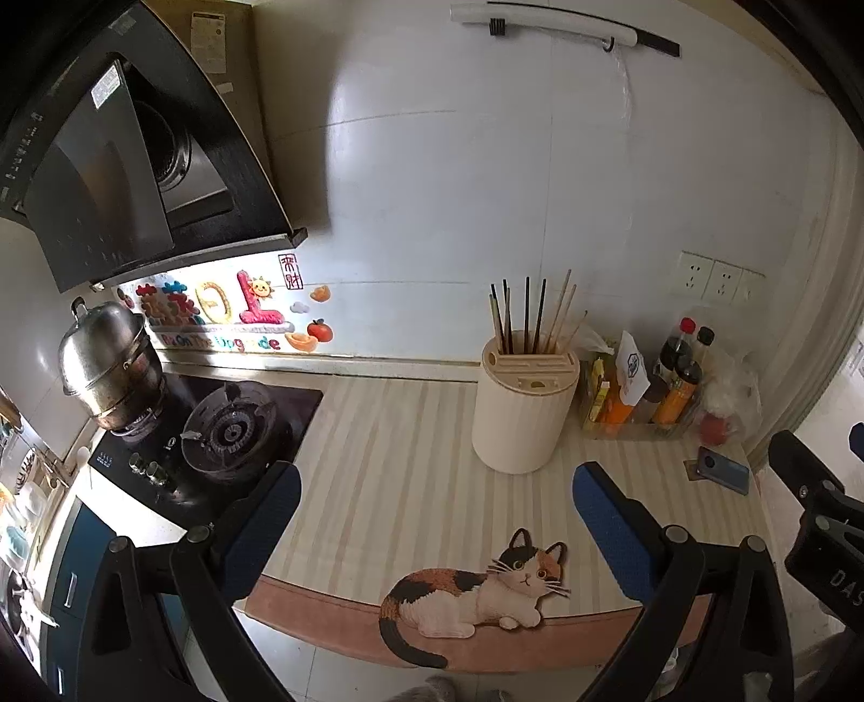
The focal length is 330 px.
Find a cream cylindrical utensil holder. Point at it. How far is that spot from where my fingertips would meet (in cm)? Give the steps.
Where the fingertips would meet: at (433, 452), depth: about 13.1 cm
Cream cylindrical utensil holder: at (523, 393), depth: about 40.4 cm
Ahead = object depth - fingertip depth = 40.4 - 13.1 = 27.3 cm
Right of the fingertips: about 11.3 cm
Down from the fingertips: about -0.1 cm
Straight-line distance = sqrt(ahead^2 + right^2 + down^2) = sqrt(27.3^2 + 11.3^2 + (-0.1)^2) = 29.5 cm
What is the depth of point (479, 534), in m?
0.456
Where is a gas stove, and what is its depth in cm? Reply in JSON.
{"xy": [199, 454], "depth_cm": 52.2}
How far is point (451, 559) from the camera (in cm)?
42.8
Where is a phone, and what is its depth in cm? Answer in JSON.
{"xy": [709, 459], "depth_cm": 48.3}
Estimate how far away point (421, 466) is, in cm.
55.7
